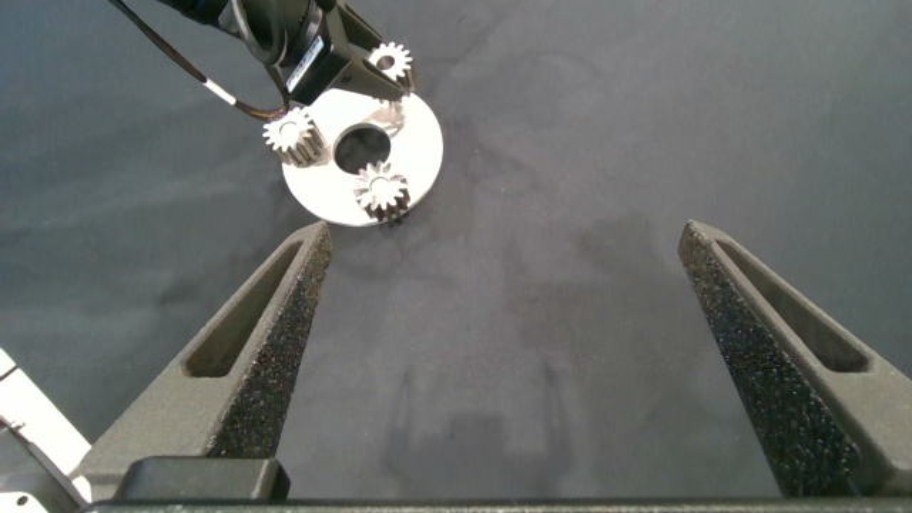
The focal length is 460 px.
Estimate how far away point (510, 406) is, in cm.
33.6
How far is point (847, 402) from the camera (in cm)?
7.0
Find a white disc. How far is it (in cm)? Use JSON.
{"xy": [346, 111], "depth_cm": 41.4}
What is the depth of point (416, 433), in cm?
33.3
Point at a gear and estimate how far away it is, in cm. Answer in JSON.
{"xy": [295, 141], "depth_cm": 37.4}
